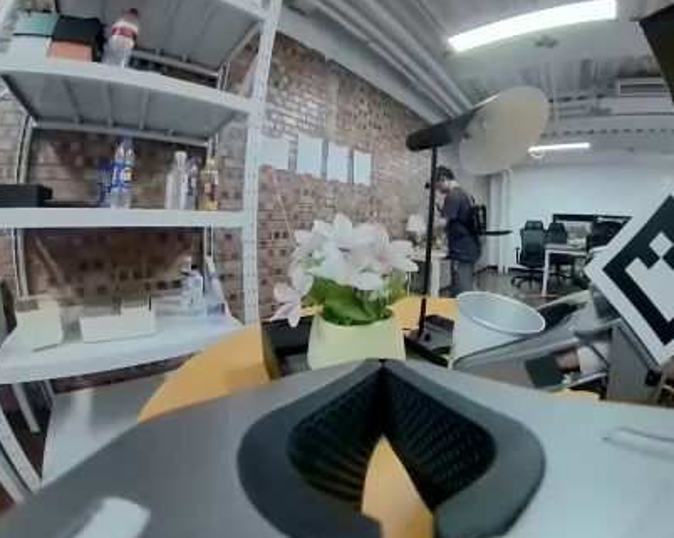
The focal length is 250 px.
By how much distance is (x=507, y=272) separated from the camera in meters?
4.561

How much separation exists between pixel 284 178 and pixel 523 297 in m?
3.445

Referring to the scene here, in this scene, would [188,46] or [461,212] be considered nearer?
[188,46]

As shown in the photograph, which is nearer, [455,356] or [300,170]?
[455,356]

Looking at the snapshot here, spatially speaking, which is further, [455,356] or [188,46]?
[188,46]

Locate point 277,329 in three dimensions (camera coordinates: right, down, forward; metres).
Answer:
(-0.098, 0.099, 0.417)

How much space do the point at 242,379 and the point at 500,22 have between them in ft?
6.882

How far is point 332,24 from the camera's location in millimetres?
1526

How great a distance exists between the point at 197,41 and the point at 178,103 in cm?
47.6

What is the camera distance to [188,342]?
2.588 feet

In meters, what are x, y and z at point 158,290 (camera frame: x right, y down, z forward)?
(-0.915, 0.129, 1.201)

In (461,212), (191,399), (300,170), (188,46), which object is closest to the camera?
(191,399)

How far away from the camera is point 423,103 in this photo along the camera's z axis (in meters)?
2.556

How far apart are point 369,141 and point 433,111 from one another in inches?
58.73

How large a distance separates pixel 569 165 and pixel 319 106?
14.739 feet

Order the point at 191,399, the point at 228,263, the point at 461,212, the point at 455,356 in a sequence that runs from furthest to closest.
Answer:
the point at 461,212 → the point at 228,263 → the point at 191,399 → the point at 455,356

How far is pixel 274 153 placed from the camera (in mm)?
1507

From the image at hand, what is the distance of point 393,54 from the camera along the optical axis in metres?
1.677

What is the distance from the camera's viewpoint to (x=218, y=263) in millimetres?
1420

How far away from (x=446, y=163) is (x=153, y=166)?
336.0cm

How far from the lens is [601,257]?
0.276 ft

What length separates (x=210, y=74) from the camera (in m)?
1.099

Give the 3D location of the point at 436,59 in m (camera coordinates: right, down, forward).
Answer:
(1.018, -2.261, 2.030)
